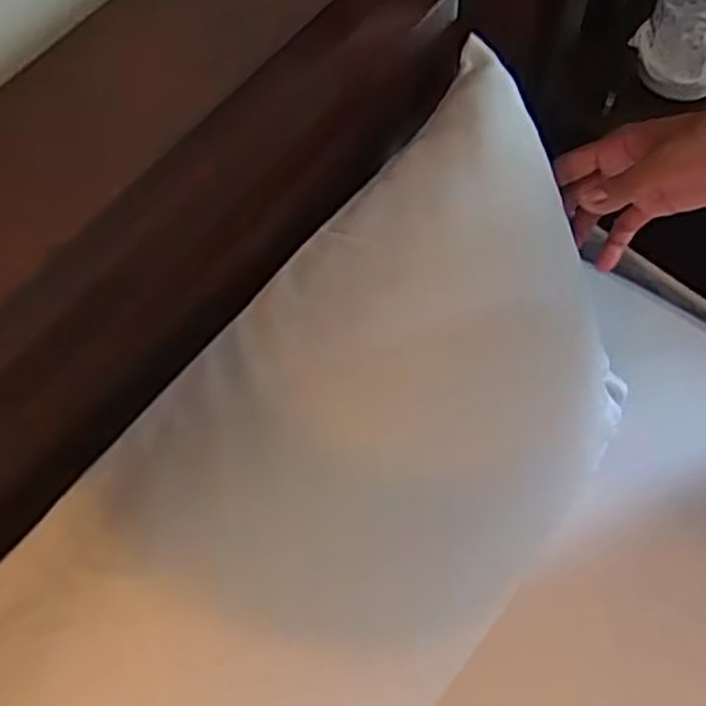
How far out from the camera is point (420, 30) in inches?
17.29

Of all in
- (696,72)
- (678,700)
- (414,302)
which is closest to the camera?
(414,302)

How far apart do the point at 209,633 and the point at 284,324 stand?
14.4cm

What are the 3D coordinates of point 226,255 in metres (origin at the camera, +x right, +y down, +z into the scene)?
(-0.064, -0.050, 0.419)

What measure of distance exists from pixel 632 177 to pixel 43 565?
376mm

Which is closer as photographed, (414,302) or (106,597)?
(106,597)

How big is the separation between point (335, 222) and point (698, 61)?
452 millimetres

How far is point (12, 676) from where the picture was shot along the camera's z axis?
1.108 ft

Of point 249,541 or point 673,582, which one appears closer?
point 249,541

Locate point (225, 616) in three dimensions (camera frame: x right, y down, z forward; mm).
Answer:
(-56, 114, 372)

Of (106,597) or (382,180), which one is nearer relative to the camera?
(106,597)

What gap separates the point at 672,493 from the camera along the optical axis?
26.69 inches

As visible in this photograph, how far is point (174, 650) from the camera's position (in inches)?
14.27

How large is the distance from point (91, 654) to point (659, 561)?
0.478m

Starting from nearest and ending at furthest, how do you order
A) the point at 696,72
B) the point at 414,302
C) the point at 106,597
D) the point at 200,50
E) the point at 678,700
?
the point at 200,50, the point at 106,597, the point at 414,302, the point at 678,700, the point at 696,72

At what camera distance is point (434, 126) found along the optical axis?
45.3cm

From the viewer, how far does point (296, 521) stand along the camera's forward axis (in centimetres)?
39.0

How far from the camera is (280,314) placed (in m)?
0.412

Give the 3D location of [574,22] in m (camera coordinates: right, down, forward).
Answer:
(0.168, -0.251, 0.606)

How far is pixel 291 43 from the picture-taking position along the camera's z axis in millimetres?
297

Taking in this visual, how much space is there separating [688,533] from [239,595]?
0.445 meters

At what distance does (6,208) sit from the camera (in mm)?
275

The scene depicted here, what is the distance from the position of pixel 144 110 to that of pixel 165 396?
0.168 meters
